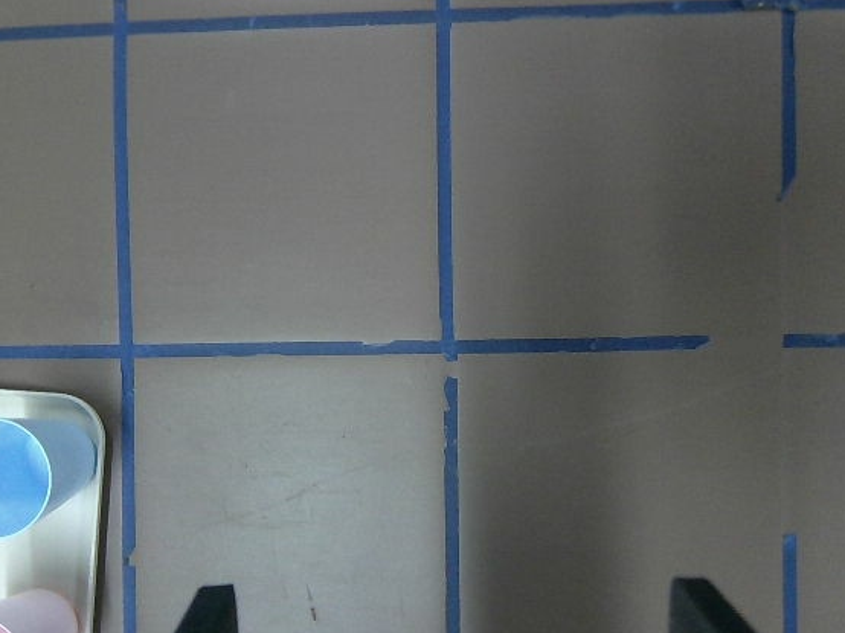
Prompt: Quick check: fingertips to the IKEA cup at (x=5, y=470), along the approach axis, how far?
Response: 33.0 centimetres

Prompt: Which side would I find the IKEA cup at (x=5, y=470) on relative to my fingers, left or right?
Response: left

